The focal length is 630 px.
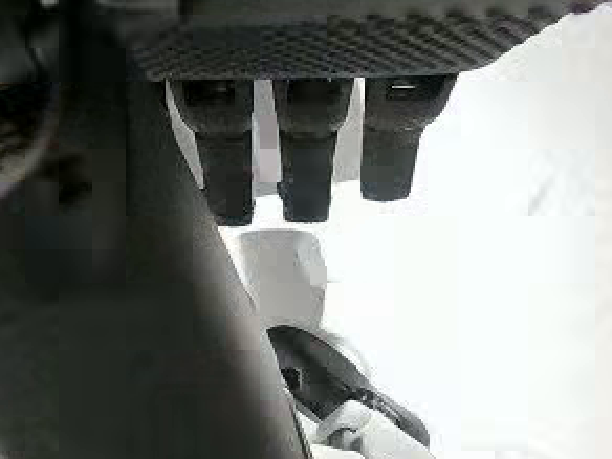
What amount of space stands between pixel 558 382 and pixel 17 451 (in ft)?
1.964

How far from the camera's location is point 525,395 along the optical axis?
590 millimetres

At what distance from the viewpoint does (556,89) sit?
0.575 meters

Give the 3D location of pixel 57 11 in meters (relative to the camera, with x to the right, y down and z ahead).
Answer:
(-0.019, -0.016, 0.050)

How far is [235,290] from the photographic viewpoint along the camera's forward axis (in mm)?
74

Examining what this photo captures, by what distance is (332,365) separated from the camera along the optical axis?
53.8cm

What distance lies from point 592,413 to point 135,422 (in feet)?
2.000

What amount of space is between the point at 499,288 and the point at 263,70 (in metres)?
0.549

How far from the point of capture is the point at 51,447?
0.064 metres

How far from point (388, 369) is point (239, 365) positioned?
54.1 centimetres

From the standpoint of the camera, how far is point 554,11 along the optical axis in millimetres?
70

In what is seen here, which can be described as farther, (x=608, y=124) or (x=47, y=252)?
(x=608, y=124)

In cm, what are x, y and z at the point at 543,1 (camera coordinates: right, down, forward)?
(2.2, -2.1, 6.7)

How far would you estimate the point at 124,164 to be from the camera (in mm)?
55

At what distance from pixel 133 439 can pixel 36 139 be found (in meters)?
0.036

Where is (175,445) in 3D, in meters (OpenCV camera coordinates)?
(-0.016, 0.026, 0.072)

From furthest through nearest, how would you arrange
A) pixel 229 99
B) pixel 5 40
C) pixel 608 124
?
pixel 608 124
pixel 229 99
pixel 5 40

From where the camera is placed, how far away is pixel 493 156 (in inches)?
22.81

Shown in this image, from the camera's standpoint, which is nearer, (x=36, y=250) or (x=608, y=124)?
(x=36, y=250)

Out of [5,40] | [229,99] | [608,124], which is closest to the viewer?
[5,40]

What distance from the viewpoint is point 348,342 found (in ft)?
1.955

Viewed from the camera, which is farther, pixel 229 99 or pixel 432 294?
pixel 432 294

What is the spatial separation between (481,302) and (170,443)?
1.808 ft
